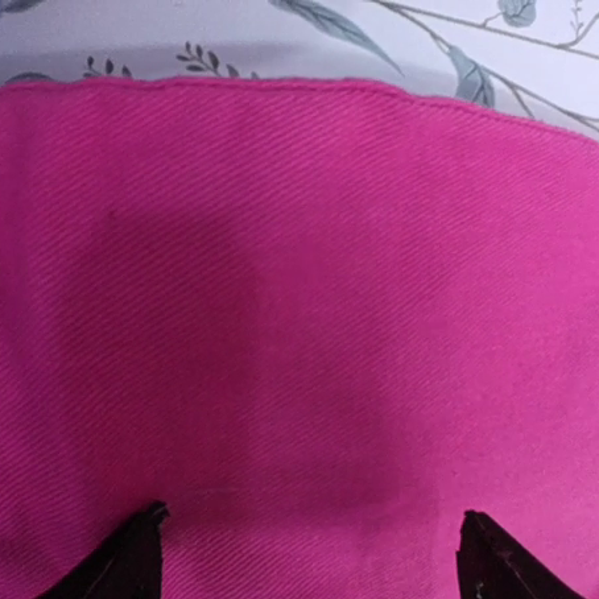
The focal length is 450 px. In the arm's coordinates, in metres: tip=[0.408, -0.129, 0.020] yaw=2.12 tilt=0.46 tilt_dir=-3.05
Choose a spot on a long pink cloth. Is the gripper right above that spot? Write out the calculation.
Long pink cloth: pixel (326, 317)
Where the gripper would land: (305, 527)
Error right in the picture ≈ 0.004 m
Error up in the picture ≈ 0.050 m
Picture right, in the arm's axes = (cos(yaw), sin(yaw)) = (cos(2.12), sin(2.12)) = (-0.522, 0.853)
Picture up, in the arm's axes = (-sin(yaw), cos(yaw)) = (-0.853, -0.522)
Move = error right × picture right + error up × picture up = 0.004 × (-0.522, 0.853) + 0.050 × (-0.853, -0.522) = (-0.045, -0.023) m
New position = tip + move = (0.408, -0.129) + (-0.045, -0.023) = (0.363, -0.152) m
Length of the move = √((-0.045)² + (-0.023)²) = 0.051 m
Lined up (within 0.02 m)? 0.051 ≥ 0.02, so no
